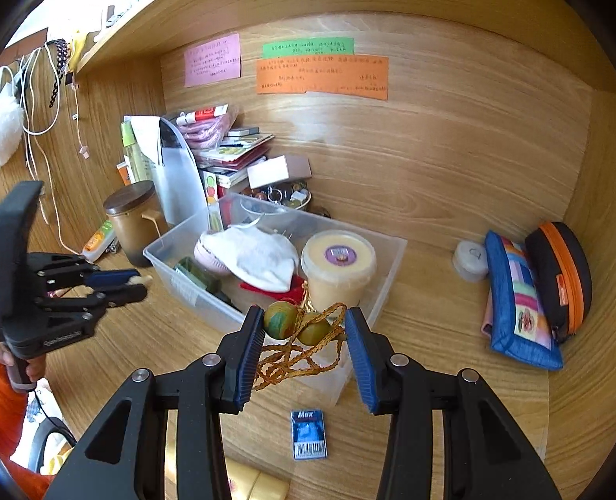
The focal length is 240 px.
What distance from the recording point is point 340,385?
15.0 centimetres

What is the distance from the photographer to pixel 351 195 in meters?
0.379

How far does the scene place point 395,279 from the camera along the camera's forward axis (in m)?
0.307

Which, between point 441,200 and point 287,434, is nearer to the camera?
point 287,434

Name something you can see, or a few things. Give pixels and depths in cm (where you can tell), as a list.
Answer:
- barcode (310, 449): 14.7 cm
- blue patchwork pouch (519, 304)
- tangled gold cord (299, 339)
- orange zip (561, 280)

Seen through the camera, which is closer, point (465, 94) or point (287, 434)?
point (287, 434)

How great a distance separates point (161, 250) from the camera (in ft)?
0.856

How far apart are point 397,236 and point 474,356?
22.8 centimetres

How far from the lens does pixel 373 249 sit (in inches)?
8.65

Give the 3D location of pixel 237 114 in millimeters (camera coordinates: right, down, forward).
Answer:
(-115, -223, 343)

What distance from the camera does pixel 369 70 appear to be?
25.2 centimetres

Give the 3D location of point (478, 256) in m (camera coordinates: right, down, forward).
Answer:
(0.252, 0.008, 0.294)

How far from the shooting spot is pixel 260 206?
0.327 m

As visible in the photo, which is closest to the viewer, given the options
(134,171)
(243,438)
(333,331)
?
(333,331)

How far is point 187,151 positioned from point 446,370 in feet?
1.374

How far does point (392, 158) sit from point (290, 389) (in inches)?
12.50

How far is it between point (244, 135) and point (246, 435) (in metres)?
0.393

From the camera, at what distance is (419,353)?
22.1 cm
